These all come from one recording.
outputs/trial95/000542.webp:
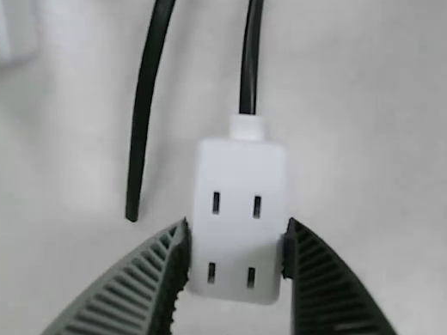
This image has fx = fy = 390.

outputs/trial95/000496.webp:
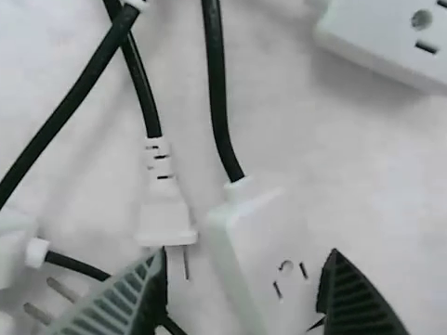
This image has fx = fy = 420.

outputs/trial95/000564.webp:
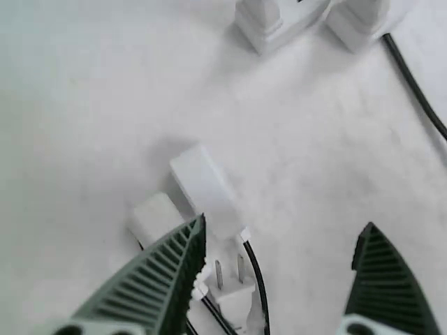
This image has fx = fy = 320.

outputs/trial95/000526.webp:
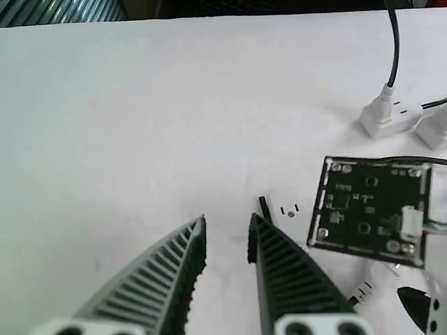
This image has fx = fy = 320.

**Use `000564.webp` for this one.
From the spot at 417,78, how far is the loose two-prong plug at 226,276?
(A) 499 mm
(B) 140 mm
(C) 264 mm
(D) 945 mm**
(B)

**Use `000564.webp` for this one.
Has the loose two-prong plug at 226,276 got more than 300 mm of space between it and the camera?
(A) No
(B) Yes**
(A)

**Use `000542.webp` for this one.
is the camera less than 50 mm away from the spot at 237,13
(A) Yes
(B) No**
(B)

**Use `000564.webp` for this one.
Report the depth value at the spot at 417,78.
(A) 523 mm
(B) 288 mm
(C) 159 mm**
(C)

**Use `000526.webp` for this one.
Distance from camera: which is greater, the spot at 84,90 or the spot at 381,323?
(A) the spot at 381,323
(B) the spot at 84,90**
(B)

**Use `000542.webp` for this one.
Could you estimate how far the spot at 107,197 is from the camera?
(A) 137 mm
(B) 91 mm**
(A)

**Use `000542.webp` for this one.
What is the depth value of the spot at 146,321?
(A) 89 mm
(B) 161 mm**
(A)

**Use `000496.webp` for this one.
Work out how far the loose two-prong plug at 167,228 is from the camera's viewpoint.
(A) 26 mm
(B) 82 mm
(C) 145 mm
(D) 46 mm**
(C)

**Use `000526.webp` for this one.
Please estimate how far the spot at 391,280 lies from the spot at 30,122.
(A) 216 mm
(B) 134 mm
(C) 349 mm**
(C)

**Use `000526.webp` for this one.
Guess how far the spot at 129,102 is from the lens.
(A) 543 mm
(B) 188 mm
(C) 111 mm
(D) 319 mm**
(D)

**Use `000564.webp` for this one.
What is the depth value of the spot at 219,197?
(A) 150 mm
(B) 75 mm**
(A)

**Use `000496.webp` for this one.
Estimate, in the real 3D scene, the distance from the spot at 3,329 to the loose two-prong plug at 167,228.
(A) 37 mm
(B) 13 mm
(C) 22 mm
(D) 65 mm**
(D)

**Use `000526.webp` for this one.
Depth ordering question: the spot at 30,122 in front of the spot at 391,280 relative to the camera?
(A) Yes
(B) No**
(B)

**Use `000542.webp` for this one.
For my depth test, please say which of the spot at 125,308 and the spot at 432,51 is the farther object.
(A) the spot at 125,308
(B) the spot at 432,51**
(B)

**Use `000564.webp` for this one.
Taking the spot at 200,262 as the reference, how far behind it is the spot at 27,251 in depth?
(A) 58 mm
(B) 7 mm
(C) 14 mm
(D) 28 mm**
(A)

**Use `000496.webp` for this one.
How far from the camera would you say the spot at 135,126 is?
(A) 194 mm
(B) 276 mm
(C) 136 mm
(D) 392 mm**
(C)

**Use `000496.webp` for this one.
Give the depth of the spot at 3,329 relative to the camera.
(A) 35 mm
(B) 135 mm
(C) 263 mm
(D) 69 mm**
(B)

